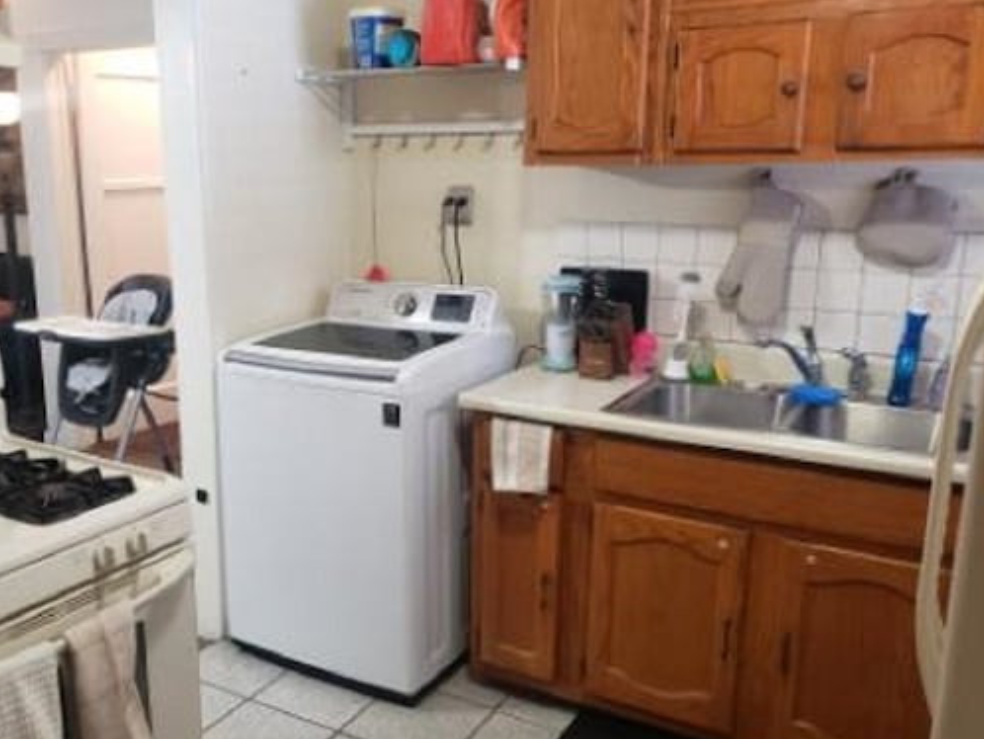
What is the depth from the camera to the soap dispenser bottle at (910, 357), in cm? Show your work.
Edge pixels: (917, 308), (897, 406)
Physical size parallel to the image plane: about 23.8 cm
Size in the image = sqrt((917 - 897)^2 + (406 - 308)^2) = 100 px
Focal length: about 960 px
Depth = focal length * physical size / size in the image = 960 * 23.8 / 100 = 228.5 cm
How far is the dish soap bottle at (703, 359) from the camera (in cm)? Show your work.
Edge pixels: (701, 336), (705, 383)
Physical size parallel to the image plane: about 12.7 cm
Size in the image = sqrt((705 - 701)^2 + (383 - 336)^2) = 47 px
Depth = focal length * physical size / size in the image = 960 * 12.7 / 47 = 259.4 cm
